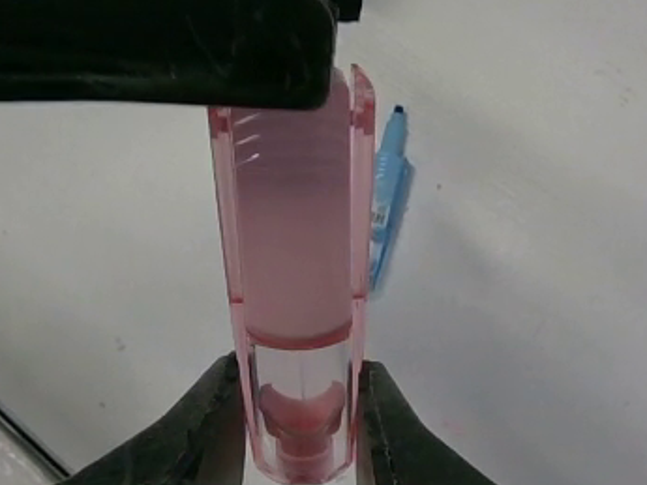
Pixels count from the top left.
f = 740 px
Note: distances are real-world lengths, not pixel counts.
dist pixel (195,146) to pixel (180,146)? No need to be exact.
1 centimeter.

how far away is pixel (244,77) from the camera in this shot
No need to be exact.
9 centimeters.

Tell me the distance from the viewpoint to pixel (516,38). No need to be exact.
43 centimeters.

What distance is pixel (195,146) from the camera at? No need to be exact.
47 centimeters.

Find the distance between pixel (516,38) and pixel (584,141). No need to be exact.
7 centimeters.

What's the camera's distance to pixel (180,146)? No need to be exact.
48 centimeters.

